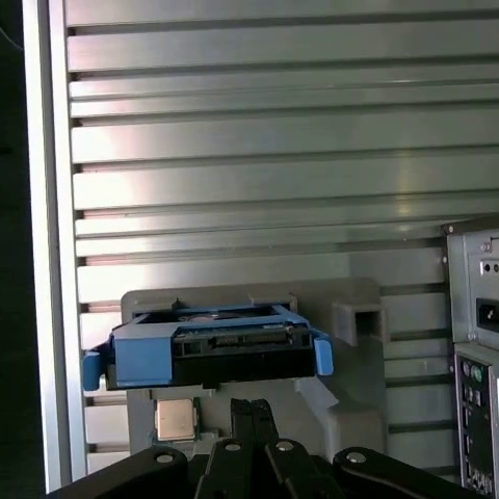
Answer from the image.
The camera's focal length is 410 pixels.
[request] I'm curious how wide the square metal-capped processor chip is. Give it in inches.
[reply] 1.3 inches.
